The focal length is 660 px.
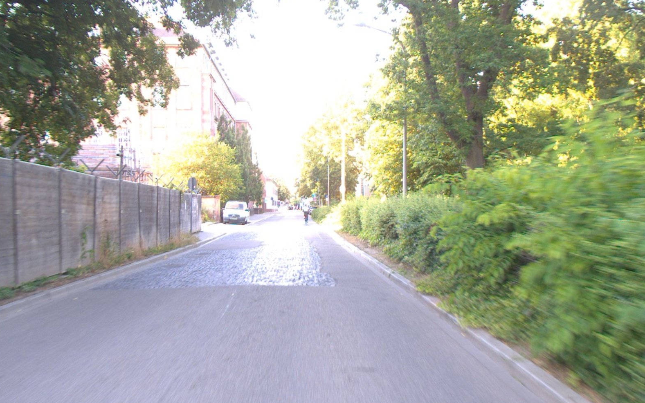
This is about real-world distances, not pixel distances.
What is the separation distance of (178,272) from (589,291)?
14.2 metres

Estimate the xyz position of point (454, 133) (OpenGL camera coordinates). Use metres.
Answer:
(4.84, 2.39, -24.22)

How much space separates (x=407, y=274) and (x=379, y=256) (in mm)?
6251

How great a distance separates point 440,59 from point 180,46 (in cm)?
1215

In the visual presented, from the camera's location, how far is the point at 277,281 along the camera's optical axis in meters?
14.4

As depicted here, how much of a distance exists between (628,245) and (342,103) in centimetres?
6799

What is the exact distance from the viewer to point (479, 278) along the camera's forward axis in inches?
361

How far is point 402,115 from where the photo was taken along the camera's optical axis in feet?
85.2

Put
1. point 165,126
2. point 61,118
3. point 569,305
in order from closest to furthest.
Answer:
point 569,305
point 61,118
point 165,126

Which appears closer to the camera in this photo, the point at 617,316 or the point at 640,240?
the point at 640,240

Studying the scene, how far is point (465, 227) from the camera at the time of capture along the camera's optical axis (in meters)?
9.88

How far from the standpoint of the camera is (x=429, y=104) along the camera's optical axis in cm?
2422

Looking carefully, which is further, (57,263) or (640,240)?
(57,263)

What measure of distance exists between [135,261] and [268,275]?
201 inches

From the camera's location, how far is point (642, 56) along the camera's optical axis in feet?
90.6

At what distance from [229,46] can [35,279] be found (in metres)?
5.57

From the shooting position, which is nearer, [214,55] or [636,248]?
[636,248]

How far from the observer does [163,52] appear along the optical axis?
19212 mm

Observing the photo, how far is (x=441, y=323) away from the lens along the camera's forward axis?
9088 millimetres

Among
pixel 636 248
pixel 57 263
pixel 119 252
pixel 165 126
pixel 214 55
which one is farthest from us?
pixel 165 126

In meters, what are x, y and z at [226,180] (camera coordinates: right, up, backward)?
(-8.68, 1.84, -59.82)

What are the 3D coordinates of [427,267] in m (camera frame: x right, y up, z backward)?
(2.19, -1.31, -13.80)

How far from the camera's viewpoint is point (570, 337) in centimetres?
490
